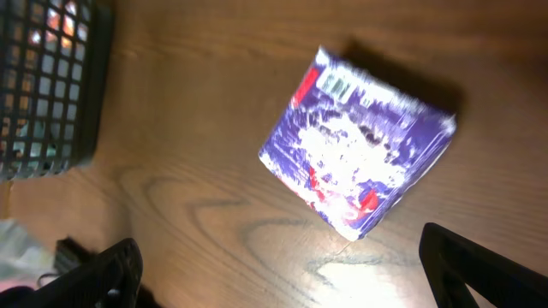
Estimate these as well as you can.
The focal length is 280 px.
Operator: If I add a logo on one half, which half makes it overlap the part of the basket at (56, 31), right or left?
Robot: Left.
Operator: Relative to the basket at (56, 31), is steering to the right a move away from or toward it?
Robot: Away from.
